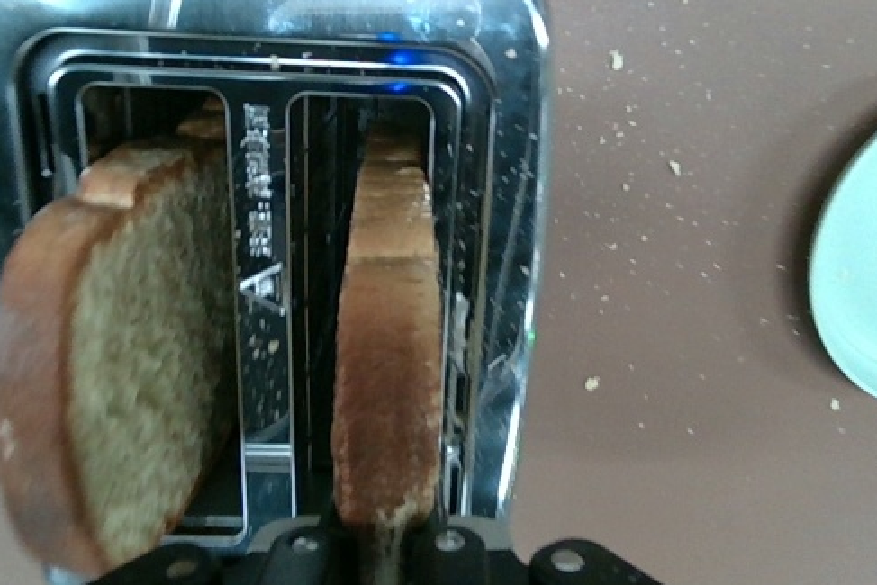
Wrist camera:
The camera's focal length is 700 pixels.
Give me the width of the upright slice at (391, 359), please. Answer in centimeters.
1.7 cm
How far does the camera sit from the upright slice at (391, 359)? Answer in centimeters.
11.3 cm
